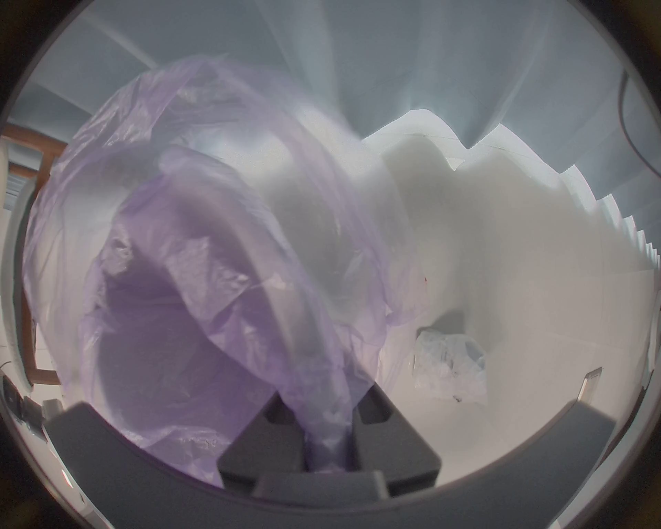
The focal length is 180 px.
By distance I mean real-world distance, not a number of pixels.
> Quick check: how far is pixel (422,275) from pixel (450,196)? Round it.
6 in.
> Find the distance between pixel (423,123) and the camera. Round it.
11 in.
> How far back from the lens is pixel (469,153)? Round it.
10 in.
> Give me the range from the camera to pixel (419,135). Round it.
11 in.
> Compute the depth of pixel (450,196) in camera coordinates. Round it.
10 in.
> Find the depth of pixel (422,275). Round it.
10 in.
